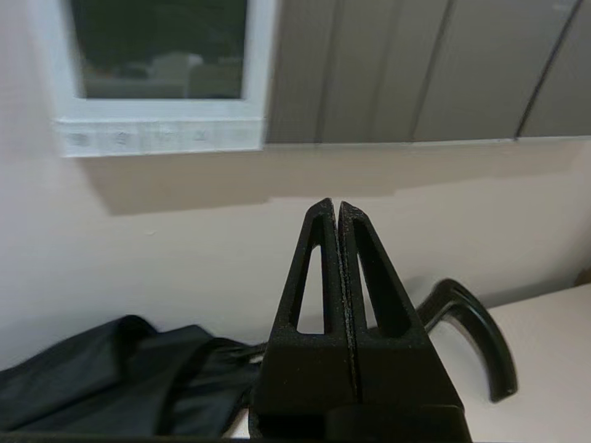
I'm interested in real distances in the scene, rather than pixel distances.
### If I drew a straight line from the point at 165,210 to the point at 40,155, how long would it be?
0.062 meters.

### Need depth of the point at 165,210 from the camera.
0.216 meters.

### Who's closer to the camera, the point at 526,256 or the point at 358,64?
The point at 358,64.

